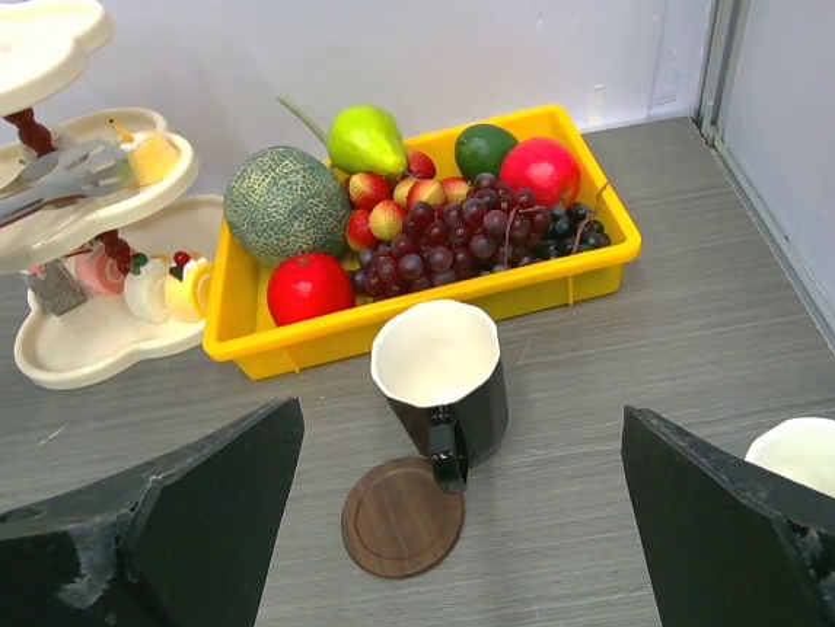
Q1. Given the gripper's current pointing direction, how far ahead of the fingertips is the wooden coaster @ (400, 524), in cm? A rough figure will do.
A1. 8 cm forward.

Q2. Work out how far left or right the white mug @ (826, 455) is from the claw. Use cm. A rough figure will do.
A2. 19 cm to the right to line up with the white mug @ (826, 455).

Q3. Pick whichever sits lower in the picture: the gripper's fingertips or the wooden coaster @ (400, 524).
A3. In the picture, the wooden coaster @ (400, 524) appears lower than the gripper's fingertips.

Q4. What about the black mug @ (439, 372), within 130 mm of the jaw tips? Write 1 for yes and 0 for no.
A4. 0

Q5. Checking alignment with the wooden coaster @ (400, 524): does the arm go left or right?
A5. Left, that's it.

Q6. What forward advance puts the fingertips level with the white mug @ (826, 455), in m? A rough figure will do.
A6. Around 0.06 m forward.

